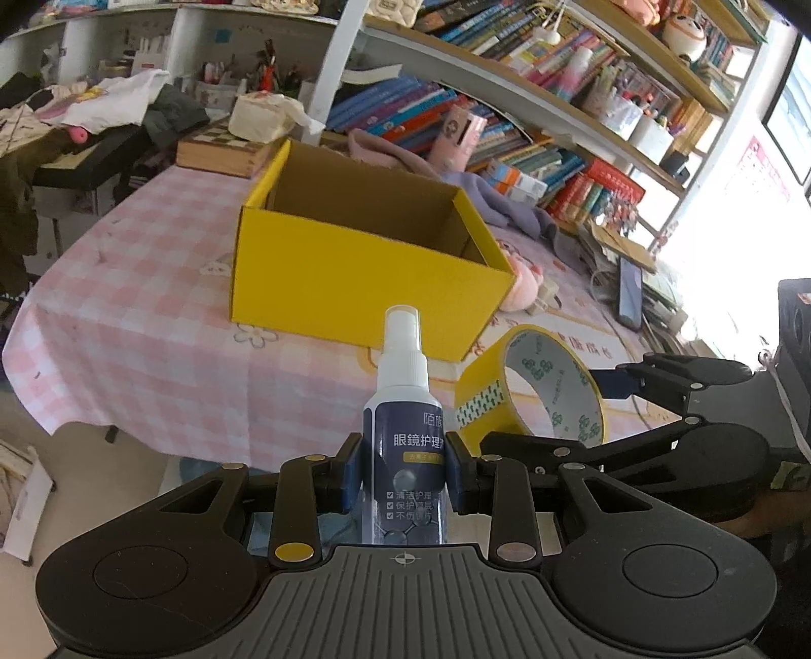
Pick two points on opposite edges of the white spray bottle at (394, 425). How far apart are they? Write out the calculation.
Real span ~ 2.9 cm
Opposite edges: (363, 425), (442, 425)
Span in the image = 442 - 363 = 79 px
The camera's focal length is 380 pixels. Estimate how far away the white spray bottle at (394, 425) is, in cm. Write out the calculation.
Distance from the camera = focal length * real span / span in the image = 380 * 2.9 / 79 = 13.9 cm
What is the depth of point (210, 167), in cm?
51.0
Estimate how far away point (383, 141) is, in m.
0.666
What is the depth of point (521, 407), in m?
0.388
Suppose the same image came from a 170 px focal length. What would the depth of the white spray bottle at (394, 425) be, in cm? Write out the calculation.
Distance from the camera = focal length * real span / span in the image = 170 * 2.9 / 79 = 6.2 cm
